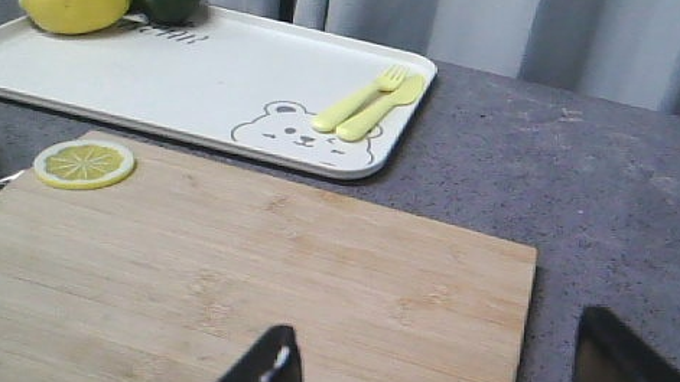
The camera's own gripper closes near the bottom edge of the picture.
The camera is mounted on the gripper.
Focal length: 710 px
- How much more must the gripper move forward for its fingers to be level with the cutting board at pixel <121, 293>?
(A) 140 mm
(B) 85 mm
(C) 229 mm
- C
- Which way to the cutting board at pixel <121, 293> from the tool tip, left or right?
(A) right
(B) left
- B
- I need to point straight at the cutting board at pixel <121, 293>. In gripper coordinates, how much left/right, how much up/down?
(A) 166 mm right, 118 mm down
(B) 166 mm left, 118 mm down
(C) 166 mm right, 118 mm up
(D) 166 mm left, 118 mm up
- B
